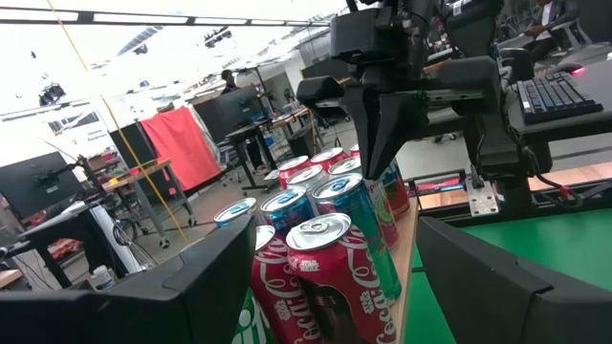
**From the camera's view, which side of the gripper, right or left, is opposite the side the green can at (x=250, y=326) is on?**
right

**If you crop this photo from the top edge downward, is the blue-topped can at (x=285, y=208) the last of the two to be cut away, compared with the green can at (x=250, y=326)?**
no

